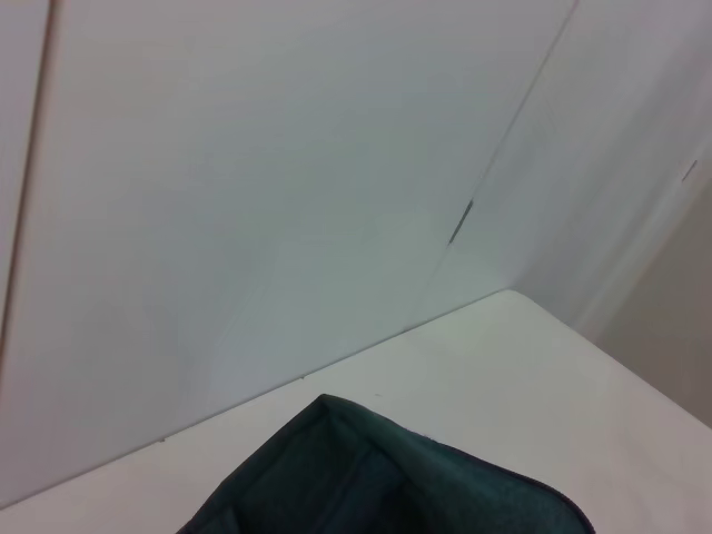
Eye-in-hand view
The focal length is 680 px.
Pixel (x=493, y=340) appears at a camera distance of 714 mm.
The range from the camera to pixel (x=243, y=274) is 394 mm.
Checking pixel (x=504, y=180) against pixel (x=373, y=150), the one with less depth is pixel (x=373, y=150).
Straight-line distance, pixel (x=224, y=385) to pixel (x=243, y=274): 105 mm.
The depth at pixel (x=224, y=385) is 462 mm.
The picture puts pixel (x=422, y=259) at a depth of 575 mm.
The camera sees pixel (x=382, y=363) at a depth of 606 mm.
